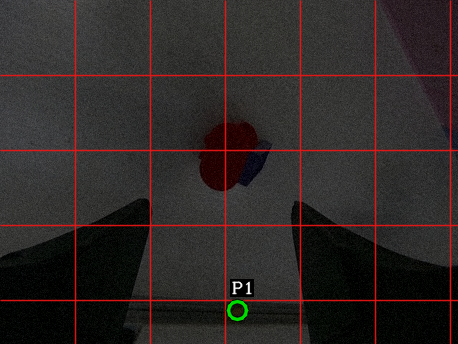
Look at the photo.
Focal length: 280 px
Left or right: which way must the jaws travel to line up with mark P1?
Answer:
right
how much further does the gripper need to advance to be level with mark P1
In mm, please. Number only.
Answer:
27
